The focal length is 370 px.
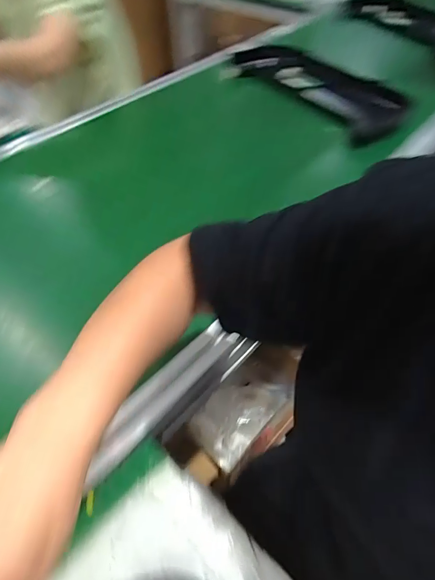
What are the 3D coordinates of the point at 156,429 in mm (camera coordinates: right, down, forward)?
(-66, 153, 401)

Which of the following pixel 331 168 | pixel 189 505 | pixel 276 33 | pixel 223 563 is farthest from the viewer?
pixel 276 33

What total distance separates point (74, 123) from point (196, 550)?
863 millimetres

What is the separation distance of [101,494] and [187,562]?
0.342 ft

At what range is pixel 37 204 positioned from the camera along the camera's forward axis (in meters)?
0.701

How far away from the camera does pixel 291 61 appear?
98.1 cm

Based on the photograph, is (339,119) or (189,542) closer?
(189,542)

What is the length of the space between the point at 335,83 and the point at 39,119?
838mm

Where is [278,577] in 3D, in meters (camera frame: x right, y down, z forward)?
(0.052, 0.247, 0.314)

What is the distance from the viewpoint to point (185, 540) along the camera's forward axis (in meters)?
0.327

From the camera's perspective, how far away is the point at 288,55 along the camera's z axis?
99.8 centimetres

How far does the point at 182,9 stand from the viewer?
1817 millimetres

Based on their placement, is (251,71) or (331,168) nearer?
(331,168)

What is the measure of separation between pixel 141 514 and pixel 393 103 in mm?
895

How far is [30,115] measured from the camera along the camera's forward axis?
42.07 inches

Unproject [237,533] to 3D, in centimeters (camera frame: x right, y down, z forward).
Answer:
(1.8, 22.0, 33.1)

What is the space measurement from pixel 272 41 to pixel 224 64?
1.245 ft

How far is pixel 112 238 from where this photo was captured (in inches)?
36.47

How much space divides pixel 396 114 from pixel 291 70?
324 millimetres

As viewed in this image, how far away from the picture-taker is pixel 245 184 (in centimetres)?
80.7

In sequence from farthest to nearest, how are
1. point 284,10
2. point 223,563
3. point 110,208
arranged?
1. point 284,10
2. point 110,208
3. point 223,563

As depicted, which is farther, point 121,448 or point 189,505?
point 121,448

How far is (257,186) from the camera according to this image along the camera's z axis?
80.9cm
